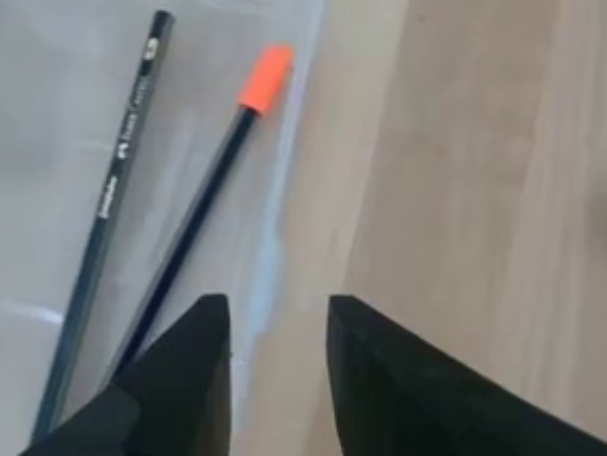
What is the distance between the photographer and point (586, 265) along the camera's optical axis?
8.71 inches

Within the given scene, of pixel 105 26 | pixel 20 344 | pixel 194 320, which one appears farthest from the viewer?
pixel 105 26

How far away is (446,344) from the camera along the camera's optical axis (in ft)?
0.709

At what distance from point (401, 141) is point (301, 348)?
7.4cm

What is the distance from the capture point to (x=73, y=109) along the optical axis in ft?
0.747

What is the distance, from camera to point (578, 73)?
0.234 metres

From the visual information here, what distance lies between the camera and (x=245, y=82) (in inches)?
8.93

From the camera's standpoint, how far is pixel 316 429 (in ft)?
0.691

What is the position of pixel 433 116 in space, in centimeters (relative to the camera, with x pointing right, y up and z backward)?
(4.2, 3.7, -23.1)

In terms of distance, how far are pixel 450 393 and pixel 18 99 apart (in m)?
0.200

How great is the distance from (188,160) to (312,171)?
1.60 inches

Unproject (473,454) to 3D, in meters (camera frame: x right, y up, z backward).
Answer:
(0.015, -0.020, -0.063)

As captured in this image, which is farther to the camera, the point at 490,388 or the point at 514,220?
the point at 514,220

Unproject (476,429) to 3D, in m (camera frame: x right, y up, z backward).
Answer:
(0.016, -0.019, -0.067)

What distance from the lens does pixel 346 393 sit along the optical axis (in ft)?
0.315

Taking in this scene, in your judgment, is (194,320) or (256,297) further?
(256,297)

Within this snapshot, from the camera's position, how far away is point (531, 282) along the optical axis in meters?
0.220

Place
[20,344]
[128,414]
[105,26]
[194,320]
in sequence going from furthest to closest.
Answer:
[105,26] → [20,344] → [194,320] → [128,414]

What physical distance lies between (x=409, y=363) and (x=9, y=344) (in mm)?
168

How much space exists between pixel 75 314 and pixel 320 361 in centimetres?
7.8

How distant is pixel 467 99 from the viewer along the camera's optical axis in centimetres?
23.2

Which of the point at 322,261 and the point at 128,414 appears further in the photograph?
the point at 322,261

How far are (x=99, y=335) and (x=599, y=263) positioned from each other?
156 millimetres
